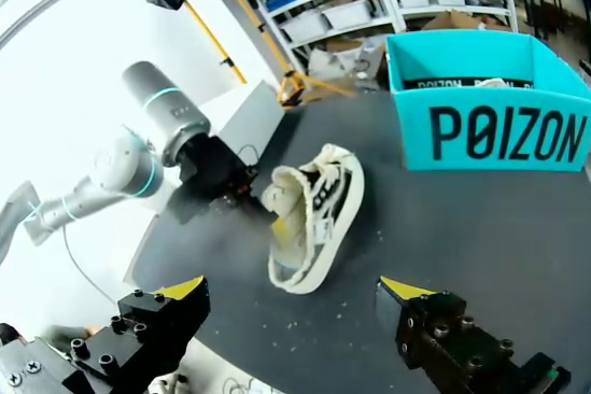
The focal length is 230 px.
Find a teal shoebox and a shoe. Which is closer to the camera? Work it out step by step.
Teal shoebox: at (430, 70), depth ≈ 40.1 cm
Shoe: at (315, 197), depth ≈ 30.5 cm
Compare the depths: 30.5 < 40.1
Closer: shoe
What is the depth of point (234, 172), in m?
0.280
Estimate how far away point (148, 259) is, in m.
0.606
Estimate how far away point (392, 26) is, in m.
1.603
